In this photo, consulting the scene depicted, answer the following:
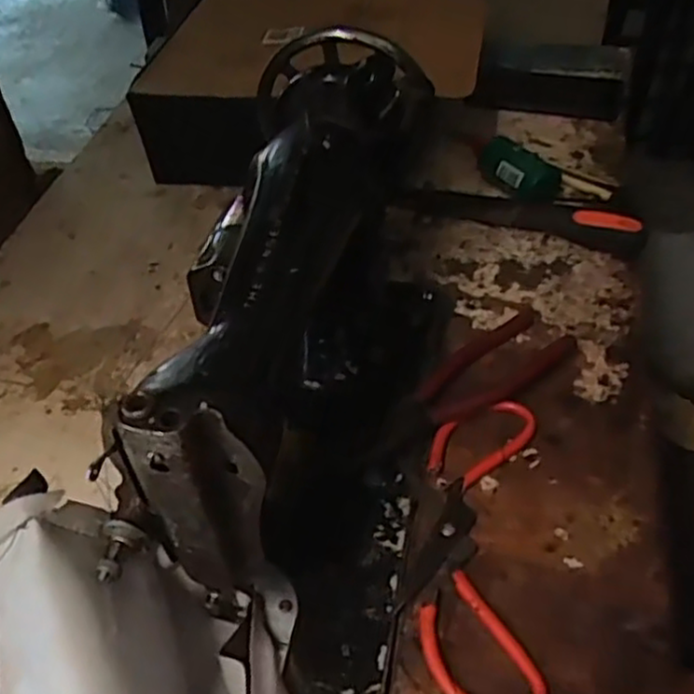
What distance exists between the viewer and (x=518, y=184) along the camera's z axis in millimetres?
655

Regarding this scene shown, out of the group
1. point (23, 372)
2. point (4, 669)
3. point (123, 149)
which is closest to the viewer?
point (4, 669)

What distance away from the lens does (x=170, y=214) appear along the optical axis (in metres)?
0.69

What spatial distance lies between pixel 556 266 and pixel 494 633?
1.054 feet

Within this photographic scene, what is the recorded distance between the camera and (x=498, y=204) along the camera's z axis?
0.65 m

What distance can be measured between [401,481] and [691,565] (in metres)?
1.11

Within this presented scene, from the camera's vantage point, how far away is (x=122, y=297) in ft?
2.04

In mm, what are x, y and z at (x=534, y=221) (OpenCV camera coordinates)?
(166, -113, 644)

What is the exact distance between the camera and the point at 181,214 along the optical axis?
69.1 centimetres

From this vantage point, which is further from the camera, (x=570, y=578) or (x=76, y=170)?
(x=76, y=170)

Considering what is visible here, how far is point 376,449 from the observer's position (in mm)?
503

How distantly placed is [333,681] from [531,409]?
224 millimetres

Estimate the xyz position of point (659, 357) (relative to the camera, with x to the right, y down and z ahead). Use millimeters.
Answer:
(585, 16, 1394)

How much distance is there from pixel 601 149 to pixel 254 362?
440 mm

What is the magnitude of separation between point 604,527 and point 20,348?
45.7cm

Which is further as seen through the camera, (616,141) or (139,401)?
(616,141)

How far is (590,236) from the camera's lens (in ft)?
2.04

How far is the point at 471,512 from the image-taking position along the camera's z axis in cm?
47.3

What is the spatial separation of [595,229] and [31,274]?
1.641 feet

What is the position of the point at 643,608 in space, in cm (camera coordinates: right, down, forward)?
(16.6, 14.6, 42.6)

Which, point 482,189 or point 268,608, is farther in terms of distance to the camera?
point 482,189

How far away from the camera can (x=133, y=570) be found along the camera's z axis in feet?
1.25

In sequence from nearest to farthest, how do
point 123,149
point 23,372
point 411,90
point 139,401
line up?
point 139,401 < point 411,90 < point 23,372 < point 123,149
